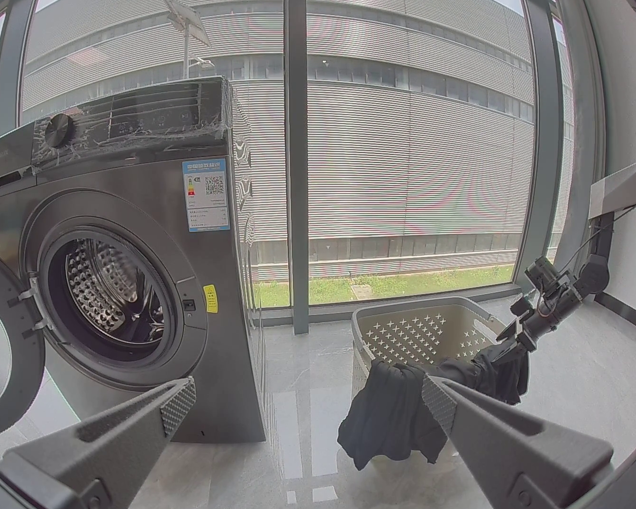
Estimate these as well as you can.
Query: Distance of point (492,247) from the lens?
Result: Maybe 1.315 meters.
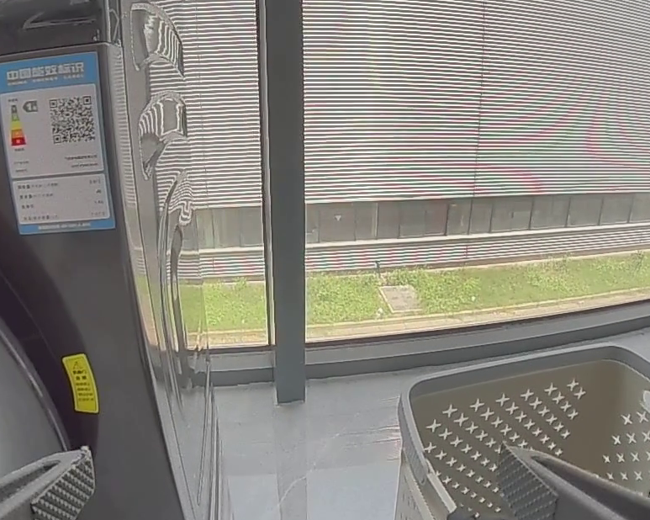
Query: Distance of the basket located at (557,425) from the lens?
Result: Maybe 0.602 meters.
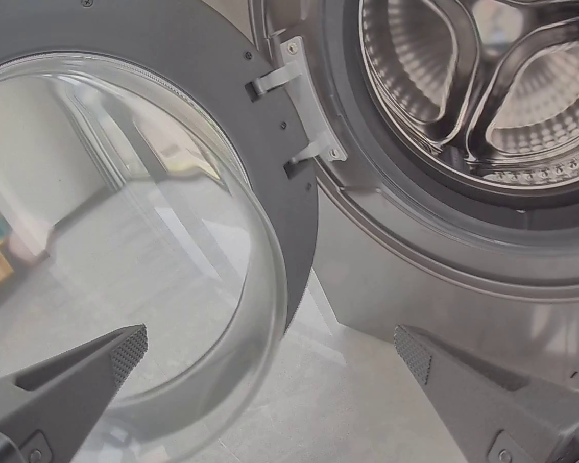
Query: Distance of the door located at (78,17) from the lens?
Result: Maybe 0.098 meters.
